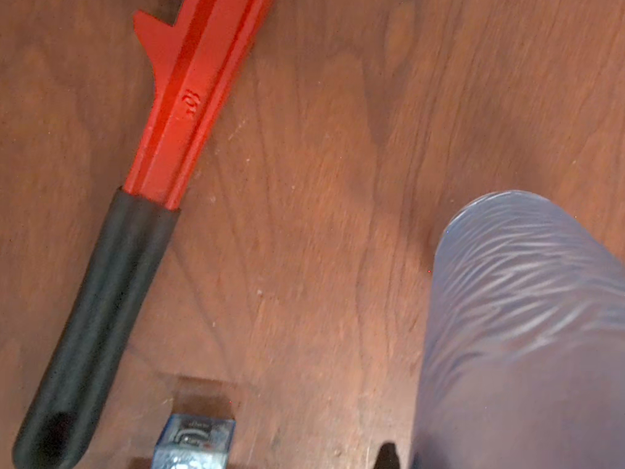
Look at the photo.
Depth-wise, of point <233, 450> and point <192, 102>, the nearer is point <192, 102>.
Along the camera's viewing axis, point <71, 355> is 18 cm out.
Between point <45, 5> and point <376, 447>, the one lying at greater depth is point <376, 447>.
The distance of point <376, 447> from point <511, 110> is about 17 cm.
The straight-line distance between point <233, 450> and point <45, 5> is 18 cm.
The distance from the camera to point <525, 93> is 18 cm.
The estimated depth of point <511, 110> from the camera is 18 cm.
